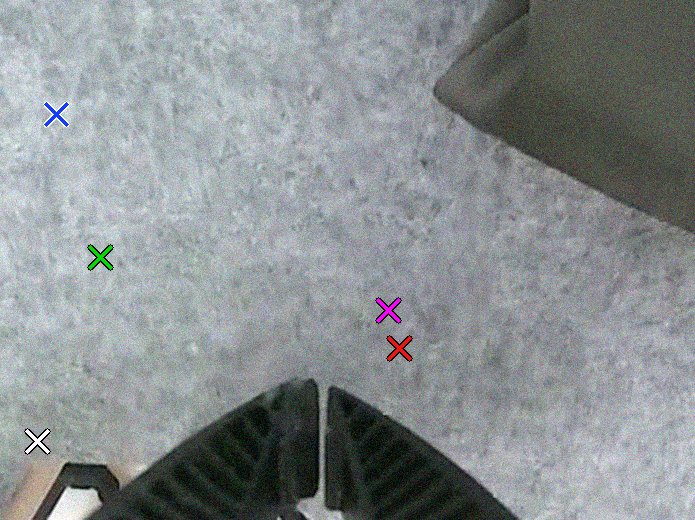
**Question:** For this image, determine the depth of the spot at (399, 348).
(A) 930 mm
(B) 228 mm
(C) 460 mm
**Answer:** (B) 228 mm

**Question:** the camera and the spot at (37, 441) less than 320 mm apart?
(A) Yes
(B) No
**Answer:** (A) Yes

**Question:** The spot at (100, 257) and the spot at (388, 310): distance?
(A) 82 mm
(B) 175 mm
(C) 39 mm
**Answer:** (A) 82 mm

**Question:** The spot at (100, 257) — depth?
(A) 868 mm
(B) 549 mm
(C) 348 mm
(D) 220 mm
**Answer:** (D) 220 mm

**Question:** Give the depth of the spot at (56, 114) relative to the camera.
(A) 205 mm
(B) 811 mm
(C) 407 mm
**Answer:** (A) 205 mm

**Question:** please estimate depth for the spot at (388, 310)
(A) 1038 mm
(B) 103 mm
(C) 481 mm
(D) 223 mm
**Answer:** (D) 223 mm

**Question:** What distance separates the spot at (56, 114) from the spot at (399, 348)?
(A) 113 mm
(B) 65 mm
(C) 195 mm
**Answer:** (A) 113 mm

